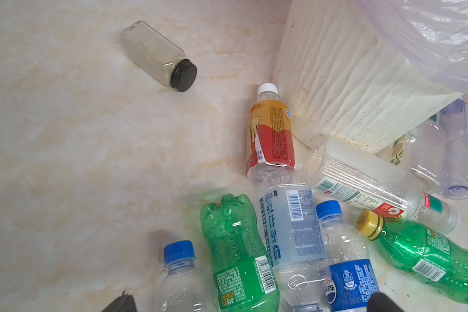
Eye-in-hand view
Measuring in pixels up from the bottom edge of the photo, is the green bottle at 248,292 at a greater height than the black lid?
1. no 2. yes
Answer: 1.
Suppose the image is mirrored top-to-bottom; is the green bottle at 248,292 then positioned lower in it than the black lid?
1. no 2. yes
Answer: 1.
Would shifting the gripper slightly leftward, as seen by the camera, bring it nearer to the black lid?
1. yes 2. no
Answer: 1.
